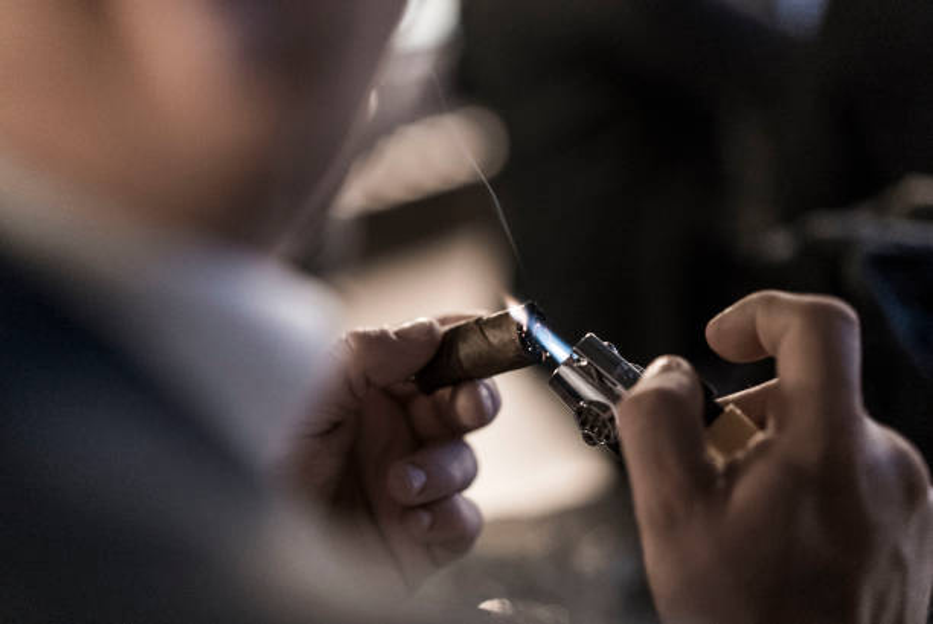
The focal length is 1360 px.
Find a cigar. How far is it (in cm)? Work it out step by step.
Pixel: (484, 348)
Endpoints: (415, 379), (541, 318)
Apparent size = sqrt((541 - 415)^2 + (379 - 318)^2) = 140 px
Physical size ≈ 5.2 cm
Depth = focal length * physical size / apparent size = 1360 * 5.2 / 140 = 50.5 cm
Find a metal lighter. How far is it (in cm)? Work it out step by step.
Pixel: (609, 388)
Endpoints: (552, 373), (750, 438)
Apparent size = sqrt((750 - 552)^2 + (438 - 373)^2) = 208 px
Physical size ≈ 7.1 cm
Depth = focal length * physical size / apparent size = 1360 * 7.1 / 208 = 46.4 cm
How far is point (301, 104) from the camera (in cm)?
51.0
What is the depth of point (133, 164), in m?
0.495
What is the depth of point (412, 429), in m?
0.619
